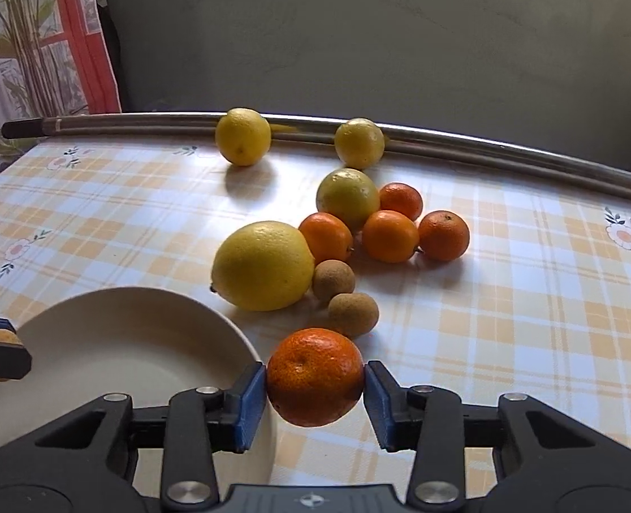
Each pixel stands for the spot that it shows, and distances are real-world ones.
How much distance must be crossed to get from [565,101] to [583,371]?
4.180 feet

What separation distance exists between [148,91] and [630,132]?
185.9cm

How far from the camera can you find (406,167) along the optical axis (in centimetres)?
39.7

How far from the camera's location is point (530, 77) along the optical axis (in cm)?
114.0

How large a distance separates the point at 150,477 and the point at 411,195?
0.829 ft

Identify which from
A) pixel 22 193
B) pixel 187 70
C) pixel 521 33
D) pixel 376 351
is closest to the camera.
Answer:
pixel 376 351

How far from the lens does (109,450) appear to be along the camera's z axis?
65 millimetres

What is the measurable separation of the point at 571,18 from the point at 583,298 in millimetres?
1193

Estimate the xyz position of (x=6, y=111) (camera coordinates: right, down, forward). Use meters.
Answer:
(-0.665, -0.320, 0.694)

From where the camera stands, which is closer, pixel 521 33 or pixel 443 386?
pixel 443 386

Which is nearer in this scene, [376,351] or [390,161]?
[376,351]

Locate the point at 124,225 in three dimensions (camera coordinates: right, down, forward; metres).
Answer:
(-0.169, -0.028, 0.347)

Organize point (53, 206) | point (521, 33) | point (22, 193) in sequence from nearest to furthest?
point (53, 206), point (22, 193), point (521, 33)

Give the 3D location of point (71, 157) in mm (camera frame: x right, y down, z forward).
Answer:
(-312, -129, 467)

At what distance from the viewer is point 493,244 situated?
30.4 centimetres

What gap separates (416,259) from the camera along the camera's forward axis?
11.68 inches

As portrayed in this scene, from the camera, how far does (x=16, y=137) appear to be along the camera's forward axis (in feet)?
1.840

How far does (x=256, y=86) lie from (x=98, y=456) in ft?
5.139

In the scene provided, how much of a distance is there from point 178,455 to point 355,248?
252mm

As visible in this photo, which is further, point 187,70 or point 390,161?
point 187,70

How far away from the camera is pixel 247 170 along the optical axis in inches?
15.87

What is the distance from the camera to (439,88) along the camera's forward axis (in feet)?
4.191

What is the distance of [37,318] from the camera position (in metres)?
0.229
